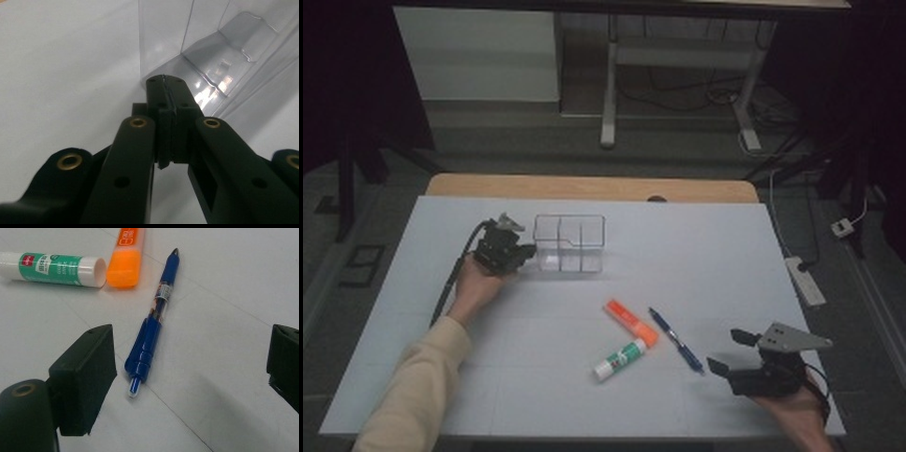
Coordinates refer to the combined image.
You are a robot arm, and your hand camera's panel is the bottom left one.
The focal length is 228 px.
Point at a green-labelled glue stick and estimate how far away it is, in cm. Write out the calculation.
Pixel: (48, 267)
Edge pixels: (49, 283), (50, 256)
Size in pixels = √((50 - 49)² + (283 - 256)²) = 27 px
Physical size ≈ 2.3 cm
Distance = focal length × physical size / size in pixels = 228 × 2.3 / 27 = 19.4 cm
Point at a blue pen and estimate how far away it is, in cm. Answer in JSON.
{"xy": [155, 322], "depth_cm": 16.3}
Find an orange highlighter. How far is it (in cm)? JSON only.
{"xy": [127, 250], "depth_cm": 20.6}
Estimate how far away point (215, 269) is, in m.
0.21
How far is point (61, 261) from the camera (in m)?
0.19
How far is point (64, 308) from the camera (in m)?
0.19
